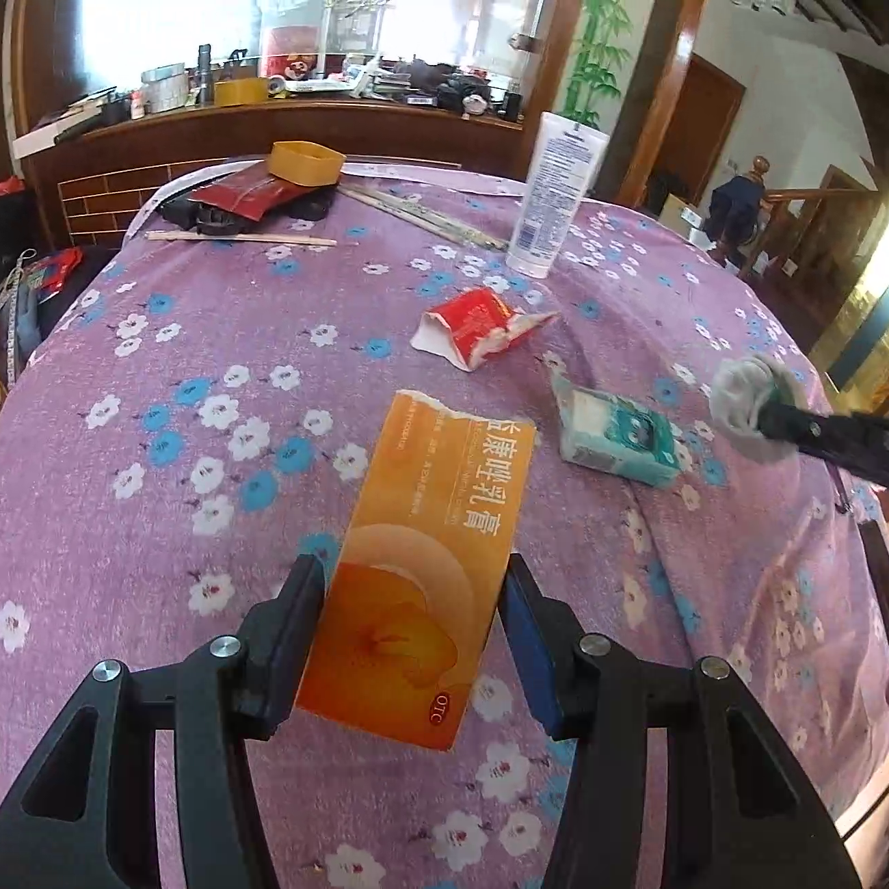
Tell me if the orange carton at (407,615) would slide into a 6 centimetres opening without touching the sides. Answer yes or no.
yes
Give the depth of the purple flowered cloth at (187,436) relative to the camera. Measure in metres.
Estimated at 0.207 metres.
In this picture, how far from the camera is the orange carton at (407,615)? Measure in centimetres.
The orange carton at (407,615) sits about 10.6 centimetres away.
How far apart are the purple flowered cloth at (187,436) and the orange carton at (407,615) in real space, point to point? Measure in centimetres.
I'd say 16.6 centimetres.
